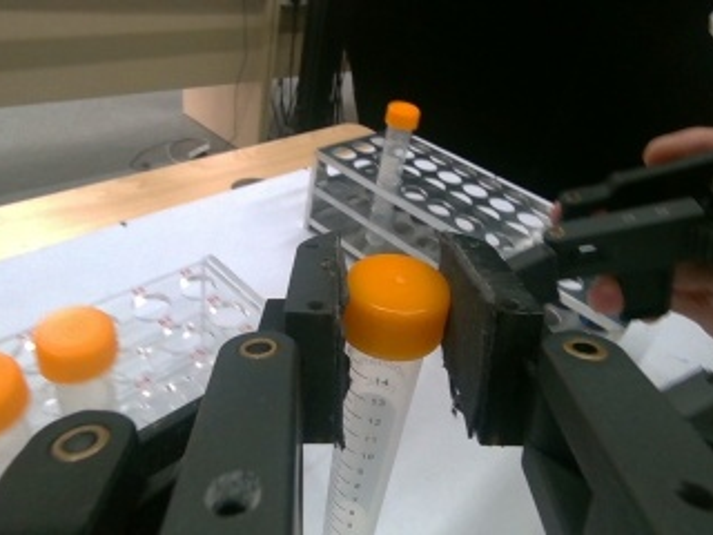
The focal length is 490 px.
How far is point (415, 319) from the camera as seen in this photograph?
0.09 metres

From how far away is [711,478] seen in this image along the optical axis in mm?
49

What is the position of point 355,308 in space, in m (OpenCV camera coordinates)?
(0.000, 0.008, 0.095)

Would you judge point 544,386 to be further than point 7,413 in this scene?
No

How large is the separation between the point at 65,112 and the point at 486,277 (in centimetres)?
249.5

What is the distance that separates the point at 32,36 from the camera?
1228 millimetres

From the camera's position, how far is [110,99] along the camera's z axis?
7.429 ft

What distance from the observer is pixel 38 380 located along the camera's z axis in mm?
175

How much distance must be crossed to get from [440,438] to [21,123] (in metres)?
2.30

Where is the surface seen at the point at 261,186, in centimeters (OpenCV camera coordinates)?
(-9.0, -7.7, 45.9)

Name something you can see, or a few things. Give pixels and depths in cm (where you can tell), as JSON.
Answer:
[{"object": "orange cap", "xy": [397, 304], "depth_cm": 9.3}, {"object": "metal wire rack", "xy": [471, 201]}, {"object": "clear plastic rack", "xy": [192, 310]}]

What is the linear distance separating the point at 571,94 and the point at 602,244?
3.414ft

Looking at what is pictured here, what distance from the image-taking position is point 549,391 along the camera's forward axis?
69 mm

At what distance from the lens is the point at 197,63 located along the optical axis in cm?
158.0

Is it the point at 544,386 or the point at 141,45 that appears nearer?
the point at 544,386

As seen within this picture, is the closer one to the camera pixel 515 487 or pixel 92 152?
pixel 515 487

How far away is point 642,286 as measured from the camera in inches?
7.03

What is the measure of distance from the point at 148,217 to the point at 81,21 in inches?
48.93
